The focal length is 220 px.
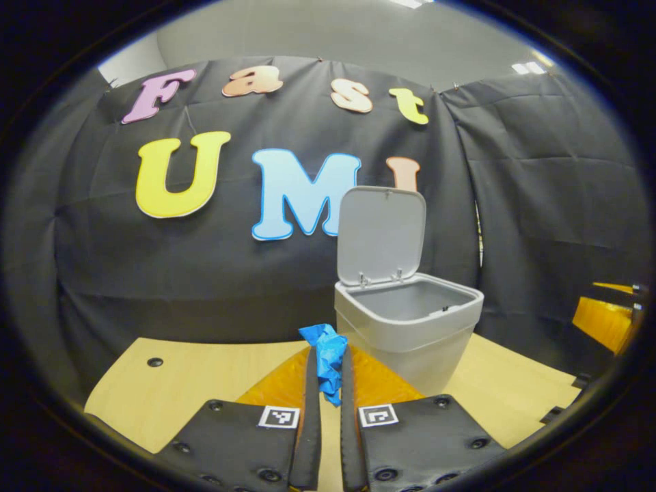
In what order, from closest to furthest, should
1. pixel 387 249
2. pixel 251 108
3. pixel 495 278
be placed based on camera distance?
pixel 387 249 → pixel 251 108 → pixel 495 278

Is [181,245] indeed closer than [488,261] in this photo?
Yes

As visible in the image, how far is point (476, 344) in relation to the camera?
0.53 metres

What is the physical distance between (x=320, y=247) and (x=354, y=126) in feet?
1.76

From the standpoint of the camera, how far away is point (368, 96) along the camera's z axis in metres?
0.73

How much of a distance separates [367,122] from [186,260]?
2.841ft

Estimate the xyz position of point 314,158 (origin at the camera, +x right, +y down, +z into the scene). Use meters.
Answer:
(-0.043, -0.339, 0.693)

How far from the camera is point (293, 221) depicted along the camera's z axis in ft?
2.21

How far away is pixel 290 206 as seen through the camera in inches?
26.18

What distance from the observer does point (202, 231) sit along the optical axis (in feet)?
1.93

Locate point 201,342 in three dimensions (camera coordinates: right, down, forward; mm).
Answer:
(-441, 380, 605)

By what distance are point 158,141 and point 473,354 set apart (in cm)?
129.0

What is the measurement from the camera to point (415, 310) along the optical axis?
0.48m

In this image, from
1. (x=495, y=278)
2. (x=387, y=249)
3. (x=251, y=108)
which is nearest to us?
(x=387, y=249)

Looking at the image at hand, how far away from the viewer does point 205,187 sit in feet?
1.89

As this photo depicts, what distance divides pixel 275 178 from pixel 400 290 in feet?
1.69

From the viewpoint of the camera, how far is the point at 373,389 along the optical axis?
0.229 ft

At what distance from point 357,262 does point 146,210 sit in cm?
67.5

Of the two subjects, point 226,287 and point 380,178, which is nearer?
point 226,287

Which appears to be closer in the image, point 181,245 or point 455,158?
point 181,245

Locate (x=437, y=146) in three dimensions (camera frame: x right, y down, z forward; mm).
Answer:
(526, -542, 851)

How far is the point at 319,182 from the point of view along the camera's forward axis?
680 mm

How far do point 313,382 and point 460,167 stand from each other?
118.3 cm
